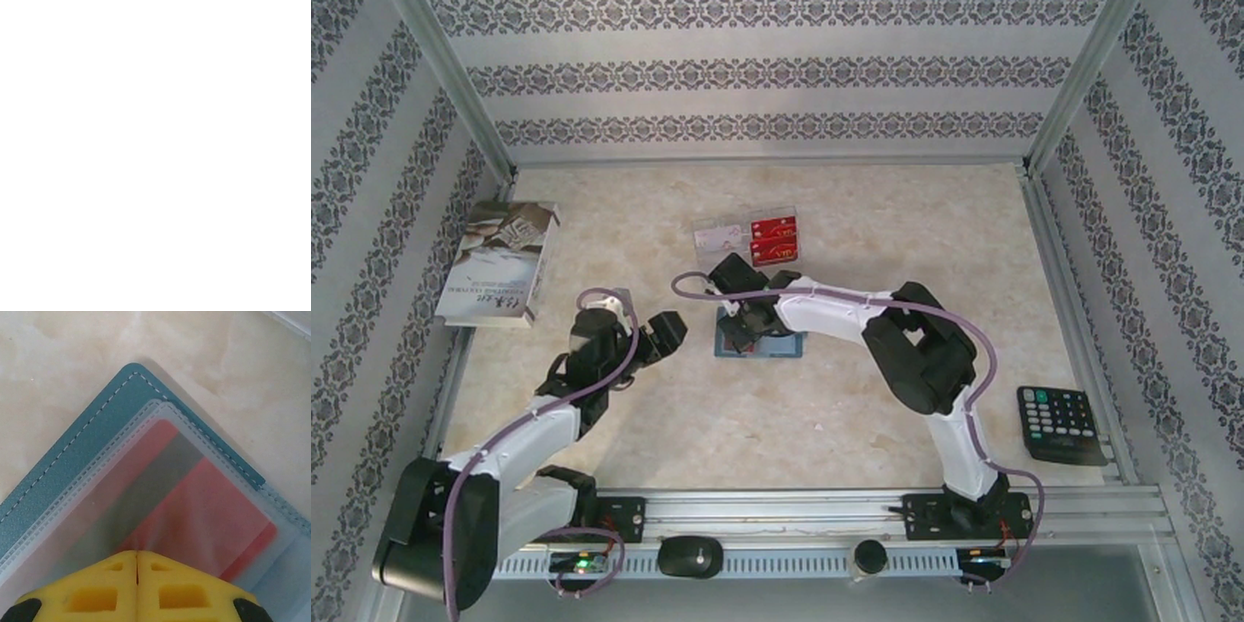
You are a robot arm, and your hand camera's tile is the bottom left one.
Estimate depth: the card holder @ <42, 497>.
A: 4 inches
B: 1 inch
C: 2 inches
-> A
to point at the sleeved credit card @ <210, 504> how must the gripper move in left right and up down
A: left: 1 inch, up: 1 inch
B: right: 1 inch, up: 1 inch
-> B
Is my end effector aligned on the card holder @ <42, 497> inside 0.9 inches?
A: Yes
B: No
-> B
